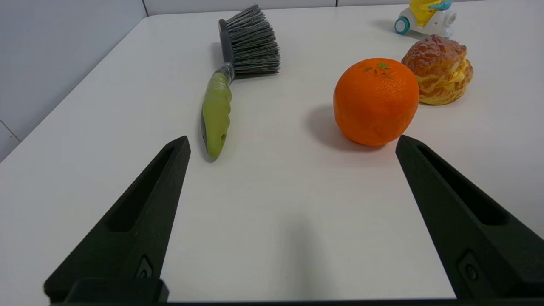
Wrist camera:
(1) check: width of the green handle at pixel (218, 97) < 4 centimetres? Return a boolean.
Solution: true
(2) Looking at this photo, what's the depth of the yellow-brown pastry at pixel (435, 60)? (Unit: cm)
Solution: Looks like 28.4 centimetres.
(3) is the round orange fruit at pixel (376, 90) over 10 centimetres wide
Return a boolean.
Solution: false
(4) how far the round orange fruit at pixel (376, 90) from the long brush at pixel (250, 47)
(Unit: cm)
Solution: About 21.1 centimetres.
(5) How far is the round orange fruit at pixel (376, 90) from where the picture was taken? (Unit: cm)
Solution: Looks like 21.6 centimetres.
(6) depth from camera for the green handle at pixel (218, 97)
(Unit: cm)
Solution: 28.8 centimetres.
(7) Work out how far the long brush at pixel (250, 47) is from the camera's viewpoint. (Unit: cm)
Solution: Around 36.7 centimetres.
